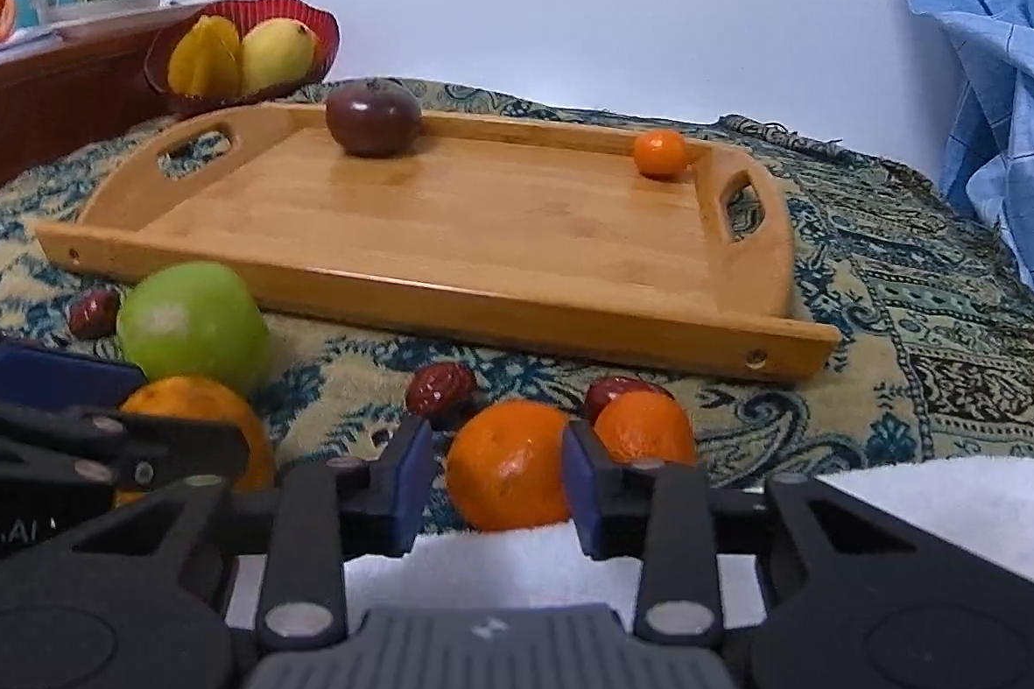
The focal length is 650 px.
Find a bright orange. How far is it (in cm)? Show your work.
Location: (663, 153)
Edge pixels: (633, 154), (689, 154)
Apparent size = 689 − 633 = 56 px
Physical size ≈ 3.7 cm
Depth = focal length × physical size ÷ apparent size = 650 × 3.7 ÷ 56 = 42.9 cm
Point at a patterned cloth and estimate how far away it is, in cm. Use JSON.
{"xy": [949, 359], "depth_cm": 25.8}
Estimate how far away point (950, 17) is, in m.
0.521
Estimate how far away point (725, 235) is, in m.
0.324
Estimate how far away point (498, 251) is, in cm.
31.4
